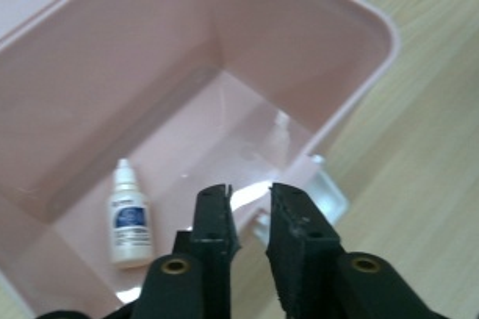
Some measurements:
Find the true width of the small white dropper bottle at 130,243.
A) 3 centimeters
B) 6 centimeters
A

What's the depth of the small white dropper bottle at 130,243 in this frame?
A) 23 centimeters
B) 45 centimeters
A

